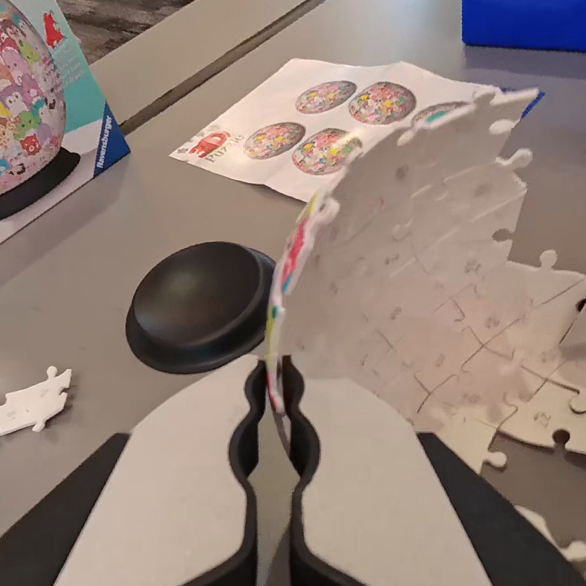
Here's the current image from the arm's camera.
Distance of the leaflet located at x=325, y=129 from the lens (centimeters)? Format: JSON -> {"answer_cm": 34.8}
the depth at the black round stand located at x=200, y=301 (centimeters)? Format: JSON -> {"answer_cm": 23.9}
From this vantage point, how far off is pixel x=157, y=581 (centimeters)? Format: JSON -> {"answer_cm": 5.8}
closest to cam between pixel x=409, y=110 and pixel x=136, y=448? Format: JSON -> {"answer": "pixel x=136, y=448"}
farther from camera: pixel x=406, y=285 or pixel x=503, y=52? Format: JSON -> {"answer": "pixel x=503, y=52"}
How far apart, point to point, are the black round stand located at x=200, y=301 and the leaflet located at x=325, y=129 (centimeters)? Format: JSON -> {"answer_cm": 17.0}
